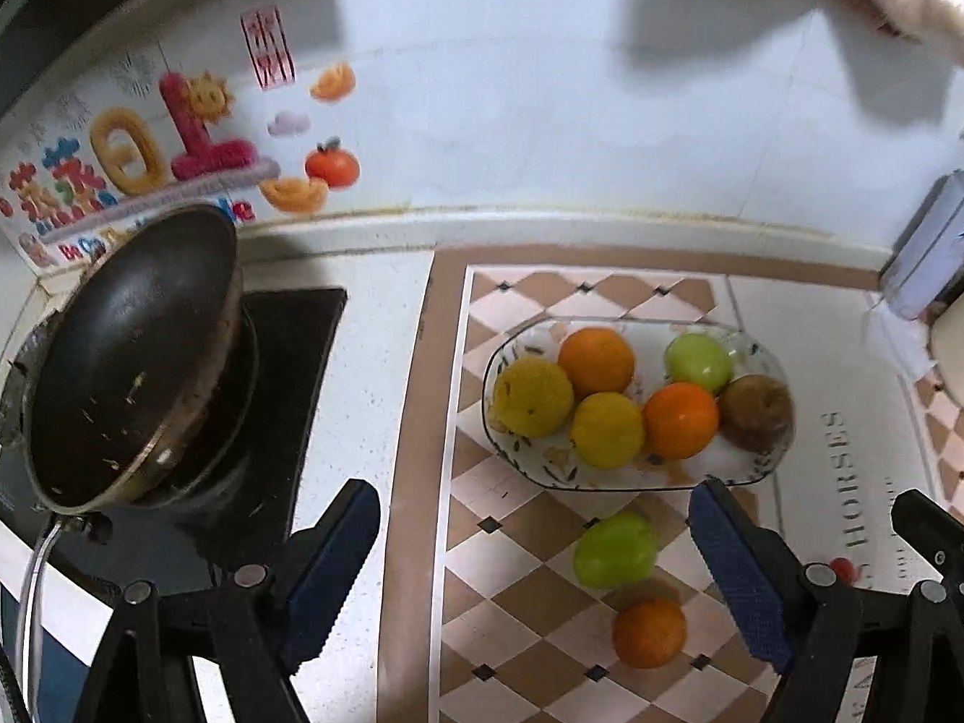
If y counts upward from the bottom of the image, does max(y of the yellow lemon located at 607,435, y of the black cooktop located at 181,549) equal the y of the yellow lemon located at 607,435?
yes
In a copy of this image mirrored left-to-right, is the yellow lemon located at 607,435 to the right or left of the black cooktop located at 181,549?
left
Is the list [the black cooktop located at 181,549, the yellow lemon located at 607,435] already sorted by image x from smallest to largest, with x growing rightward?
yes
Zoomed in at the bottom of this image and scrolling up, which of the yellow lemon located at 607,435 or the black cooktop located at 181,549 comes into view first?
the black cooktop
